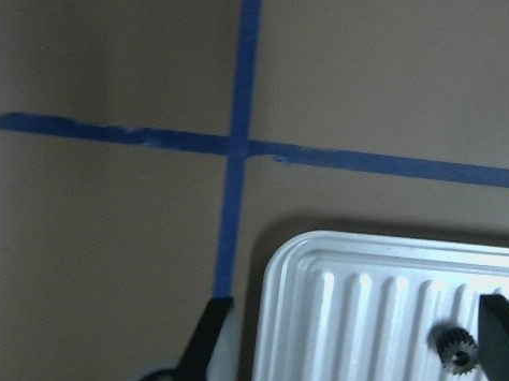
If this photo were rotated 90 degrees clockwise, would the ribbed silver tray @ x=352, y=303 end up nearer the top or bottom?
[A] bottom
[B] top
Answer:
[A]
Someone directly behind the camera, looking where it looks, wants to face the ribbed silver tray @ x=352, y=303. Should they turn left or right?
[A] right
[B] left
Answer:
[A]
